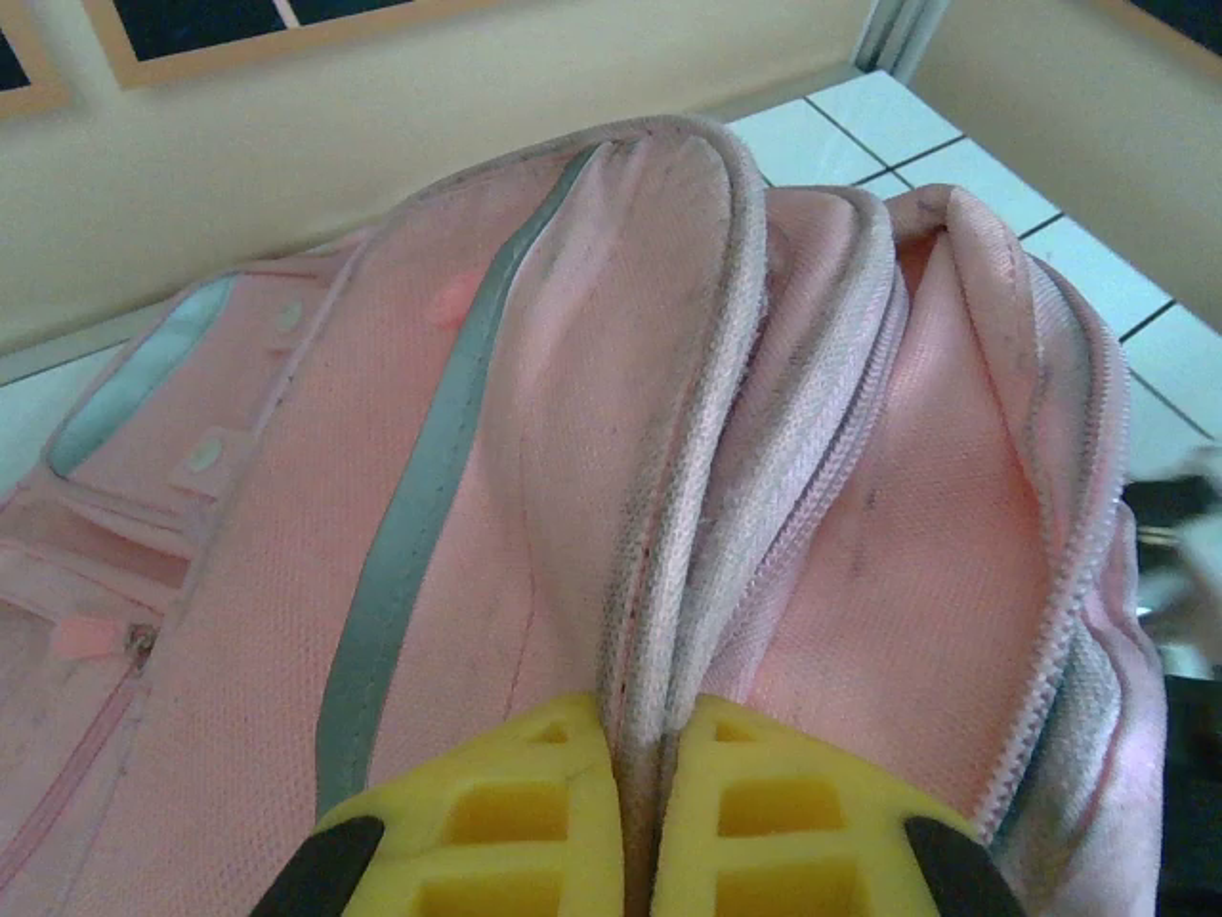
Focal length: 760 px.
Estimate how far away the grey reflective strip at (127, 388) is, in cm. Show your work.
Real size ~ 12.8 cm
Opposite edges: (52, 469), (233, 277)
Size in the image = sqrt((233 - 52)**2 + (469 - 277)**2) = 264 px
Depth = focal length * real size / size in the image = 760 * 12.8 / 264 = 36.8 cm
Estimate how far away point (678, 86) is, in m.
0.56
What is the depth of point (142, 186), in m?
0.37
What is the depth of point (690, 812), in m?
0.07
